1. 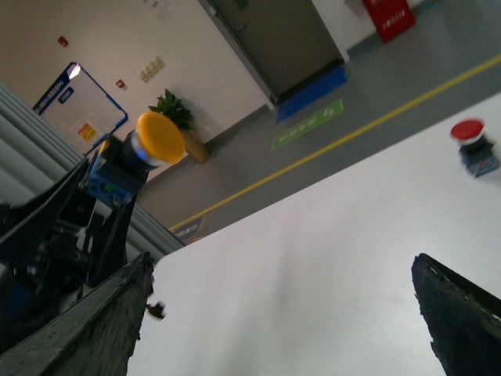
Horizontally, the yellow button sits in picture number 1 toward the left.
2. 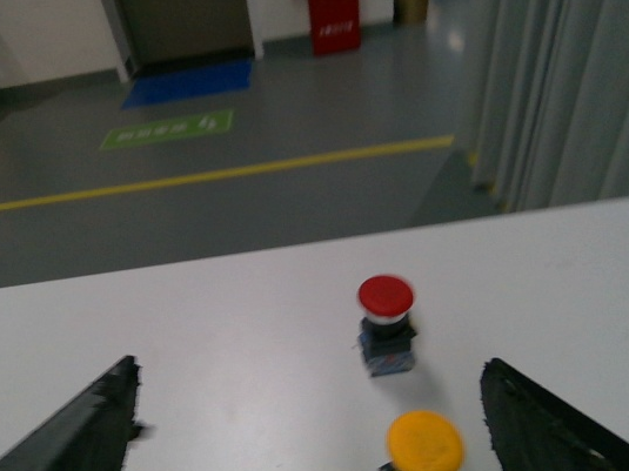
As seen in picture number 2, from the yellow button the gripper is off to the left.
